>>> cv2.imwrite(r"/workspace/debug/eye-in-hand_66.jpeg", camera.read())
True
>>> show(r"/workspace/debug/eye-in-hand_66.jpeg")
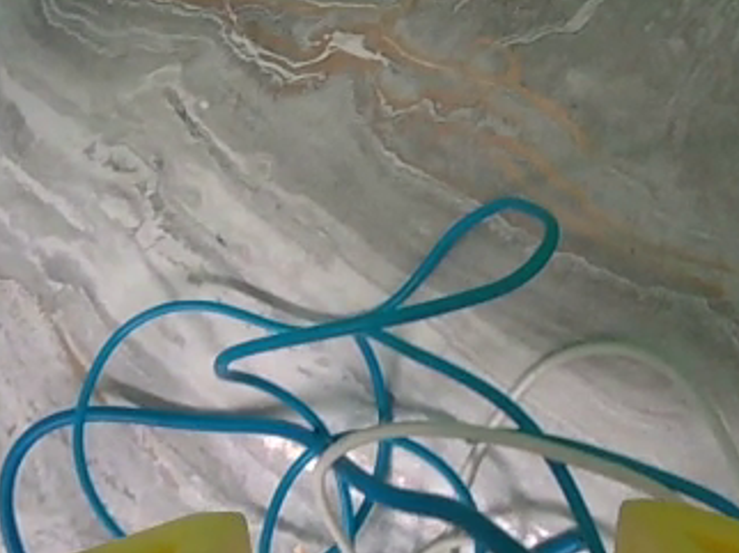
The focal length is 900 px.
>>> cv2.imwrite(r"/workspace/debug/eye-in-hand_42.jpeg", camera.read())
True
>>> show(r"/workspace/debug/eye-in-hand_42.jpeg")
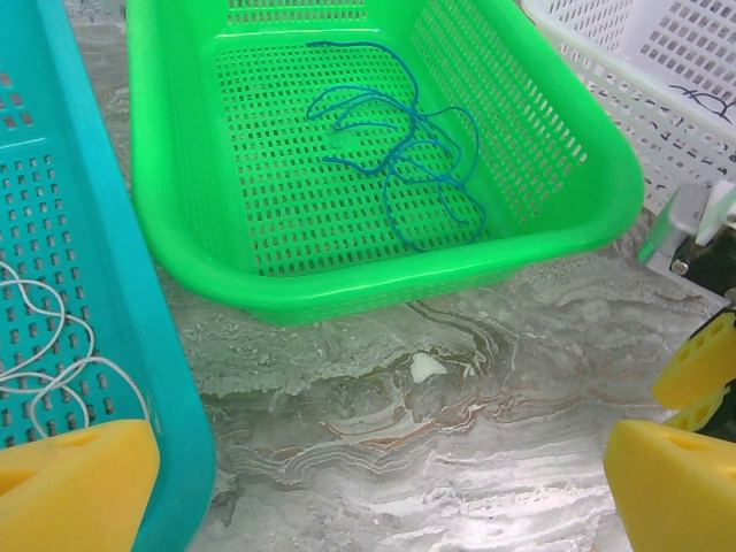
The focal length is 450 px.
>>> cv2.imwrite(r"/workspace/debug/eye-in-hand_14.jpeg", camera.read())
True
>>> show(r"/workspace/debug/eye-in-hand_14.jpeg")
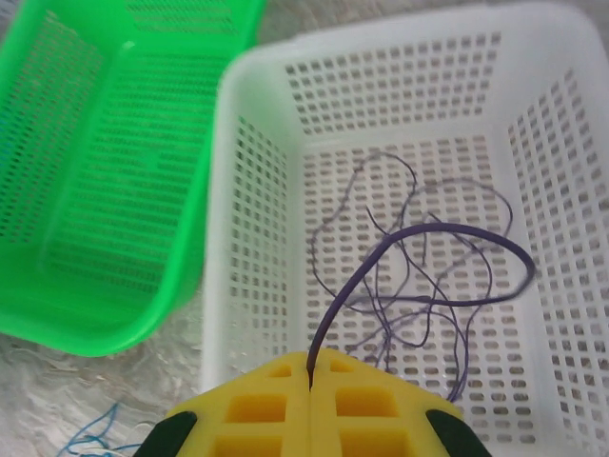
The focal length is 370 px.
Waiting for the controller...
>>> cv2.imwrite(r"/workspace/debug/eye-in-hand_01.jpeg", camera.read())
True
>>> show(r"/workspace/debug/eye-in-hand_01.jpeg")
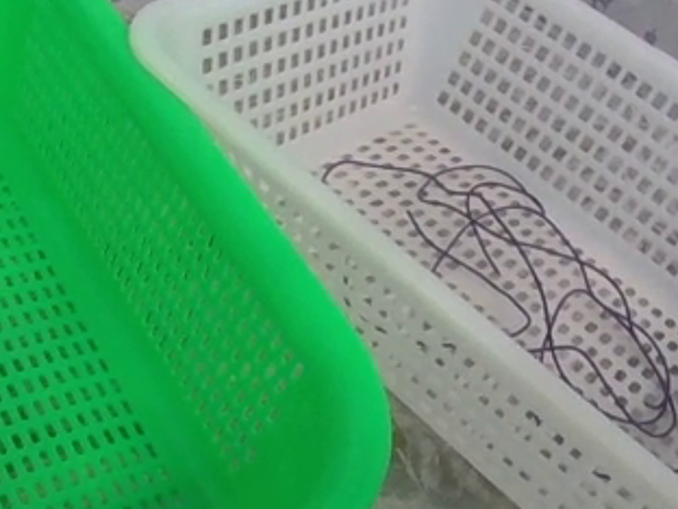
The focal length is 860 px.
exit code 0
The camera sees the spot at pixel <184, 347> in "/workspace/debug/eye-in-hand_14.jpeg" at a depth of 0.350 metres.
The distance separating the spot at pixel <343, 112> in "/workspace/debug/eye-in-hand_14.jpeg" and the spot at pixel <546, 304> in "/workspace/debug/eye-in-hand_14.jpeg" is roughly 0.227 metres.
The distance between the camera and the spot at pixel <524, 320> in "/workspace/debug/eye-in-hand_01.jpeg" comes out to 0.452 metres.
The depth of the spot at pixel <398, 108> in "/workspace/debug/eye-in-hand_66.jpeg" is 0.146 metres.
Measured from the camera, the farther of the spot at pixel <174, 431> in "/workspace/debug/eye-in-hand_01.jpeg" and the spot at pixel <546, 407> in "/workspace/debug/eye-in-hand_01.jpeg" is the spot at pixel <174, 431> in "/workspace/debug/eye-in-hand_01.jpeg".
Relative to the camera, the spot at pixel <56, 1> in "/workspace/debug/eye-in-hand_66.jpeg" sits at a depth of 0.177 metres.
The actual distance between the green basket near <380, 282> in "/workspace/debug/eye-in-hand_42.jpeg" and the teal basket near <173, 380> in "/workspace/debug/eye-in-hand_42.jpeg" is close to 0.086 metres.
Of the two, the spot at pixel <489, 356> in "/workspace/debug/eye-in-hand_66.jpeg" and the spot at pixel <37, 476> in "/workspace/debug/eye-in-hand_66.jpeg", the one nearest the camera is the spot at pixel <489, 356> in "/workspace/debug/eye-in-hand_66.jpeg".
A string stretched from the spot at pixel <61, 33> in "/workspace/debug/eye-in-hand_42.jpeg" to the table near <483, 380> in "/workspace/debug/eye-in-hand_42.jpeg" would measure 0.304 metres.
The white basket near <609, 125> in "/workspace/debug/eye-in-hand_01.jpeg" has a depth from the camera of 0.502 metres.
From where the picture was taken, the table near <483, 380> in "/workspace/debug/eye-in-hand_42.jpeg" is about 0.275 metres away.
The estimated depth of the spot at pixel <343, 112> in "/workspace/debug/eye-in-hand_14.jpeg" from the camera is 0.335 metres.
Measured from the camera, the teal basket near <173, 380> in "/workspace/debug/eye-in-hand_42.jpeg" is 0.147 metres away.
